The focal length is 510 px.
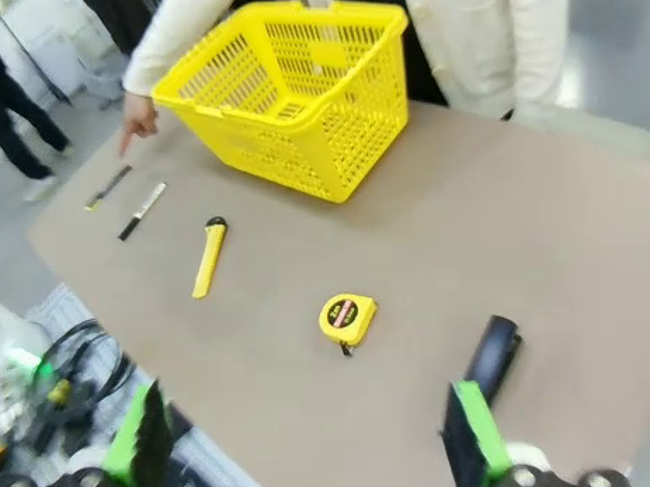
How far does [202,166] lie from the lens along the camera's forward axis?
101.6 centimetres

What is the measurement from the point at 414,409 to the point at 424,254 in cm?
20.2

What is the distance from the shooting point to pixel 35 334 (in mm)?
847

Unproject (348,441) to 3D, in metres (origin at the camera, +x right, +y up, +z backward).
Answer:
(0.029, -0.220, -0.543)

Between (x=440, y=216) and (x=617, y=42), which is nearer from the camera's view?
(x=440, y=216)

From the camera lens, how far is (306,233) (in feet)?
2.507

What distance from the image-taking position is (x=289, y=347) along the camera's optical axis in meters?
0.656

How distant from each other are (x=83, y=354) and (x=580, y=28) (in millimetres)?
2418

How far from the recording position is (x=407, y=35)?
74.0 cm

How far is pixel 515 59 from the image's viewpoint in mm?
670

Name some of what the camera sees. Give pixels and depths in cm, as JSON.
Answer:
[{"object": "stapler", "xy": [493, 357], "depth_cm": 46.3}]

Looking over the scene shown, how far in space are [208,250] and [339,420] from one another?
1.176ft

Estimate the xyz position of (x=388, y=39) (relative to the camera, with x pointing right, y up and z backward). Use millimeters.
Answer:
(82, 254, -604)

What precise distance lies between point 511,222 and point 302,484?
1.304 feet

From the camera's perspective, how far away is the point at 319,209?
0.776 m

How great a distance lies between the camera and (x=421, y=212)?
682 mm

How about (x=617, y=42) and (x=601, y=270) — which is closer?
(x=601, y=270)
